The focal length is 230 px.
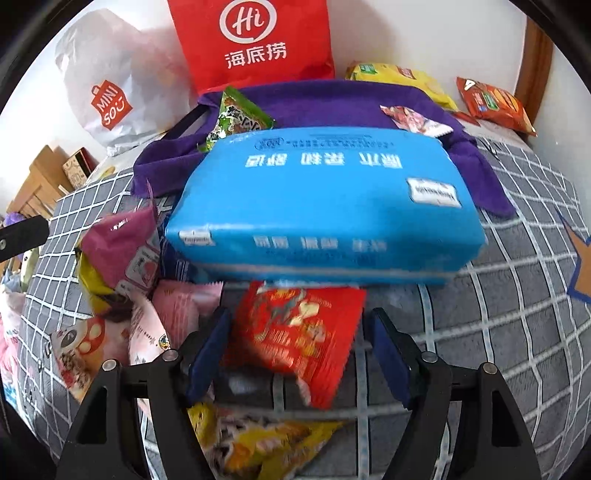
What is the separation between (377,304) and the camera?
0.122 metres

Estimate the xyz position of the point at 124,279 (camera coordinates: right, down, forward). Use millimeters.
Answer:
(-92, 14, 93)

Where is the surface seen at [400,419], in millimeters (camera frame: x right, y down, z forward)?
(51, 85, 84)

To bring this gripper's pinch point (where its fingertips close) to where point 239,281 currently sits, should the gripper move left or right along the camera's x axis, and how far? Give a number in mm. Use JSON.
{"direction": "left", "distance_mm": 39}

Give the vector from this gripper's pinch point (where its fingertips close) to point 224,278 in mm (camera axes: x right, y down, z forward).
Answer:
(-49, -20, 8)

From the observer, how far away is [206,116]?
0.932 ft

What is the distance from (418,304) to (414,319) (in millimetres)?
10

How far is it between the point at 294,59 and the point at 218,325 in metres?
0.343

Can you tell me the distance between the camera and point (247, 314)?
4.18 inches

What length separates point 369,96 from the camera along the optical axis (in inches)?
10.10

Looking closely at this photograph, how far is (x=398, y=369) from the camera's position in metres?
0.069

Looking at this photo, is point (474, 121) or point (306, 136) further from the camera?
point (474, 121)

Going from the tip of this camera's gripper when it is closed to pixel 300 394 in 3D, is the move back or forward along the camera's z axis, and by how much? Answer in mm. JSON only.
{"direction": "back", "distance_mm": 30}

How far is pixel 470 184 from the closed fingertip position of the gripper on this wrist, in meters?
0.164

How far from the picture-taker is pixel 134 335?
9.3 cm

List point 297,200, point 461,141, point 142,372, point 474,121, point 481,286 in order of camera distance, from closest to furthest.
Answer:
1. point 142,372
2. point 297,200
3. point 481,286
4. point 461,141
5. point 474,121

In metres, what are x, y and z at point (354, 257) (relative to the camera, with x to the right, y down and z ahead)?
(0.024, 0.002, 0.098)

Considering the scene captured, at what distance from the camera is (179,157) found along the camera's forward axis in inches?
6.63

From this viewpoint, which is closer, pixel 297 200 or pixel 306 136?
pixel 297 200

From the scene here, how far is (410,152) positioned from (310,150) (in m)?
0.053

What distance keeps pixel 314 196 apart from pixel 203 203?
53 mm

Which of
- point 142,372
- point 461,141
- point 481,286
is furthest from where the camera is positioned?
point 461,141

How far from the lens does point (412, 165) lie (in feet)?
0.315

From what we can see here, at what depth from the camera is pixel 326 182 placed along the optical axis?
9.6 cm

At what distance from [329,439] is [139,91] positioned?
0.470 m

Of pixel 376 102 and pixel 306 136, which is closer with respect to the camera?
pixel 306 136

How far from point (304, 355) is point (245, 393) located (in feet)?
0.167
